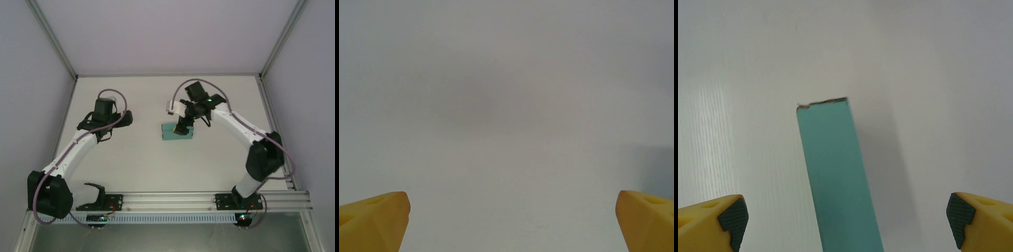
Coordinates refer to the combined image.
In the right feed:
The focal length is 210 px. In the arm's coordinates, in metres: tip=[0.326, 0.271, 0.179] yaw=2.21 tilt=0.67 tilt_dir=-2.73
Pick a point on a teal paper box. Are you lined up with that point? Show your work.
Teal paper box: at (835, 172)
Going straight down, the gripper lands at: (836, 191)
Error right in the image: about 0.000 m
Error up in the image: about 0.013 m
Image right, in the arm's axes = (cos(yaw), sin(yaw)) = (cos(2.21), sin(2.21)) = (-0.597, 0.803)
Image up, in the arm's axes = (-sin(yaw), cos(yaw)) = (-0.803, -0.597)
Move = error right * image right + error up * image up = 0.000 * (-0.597, 0.803) + 0.013 * (-0.803, -0.597) = (-0.010, -0.008) m
Goal = tip + move = (0.326, 0.271) + (-0.010, -0.008) = (0.316, 0.263) m
Length of the move = sqrt((-0.010)^2 + (-0.008)^2) = 0.013 m
Lined up (within 0.02 m)? 0.013 < 0.02, so yes
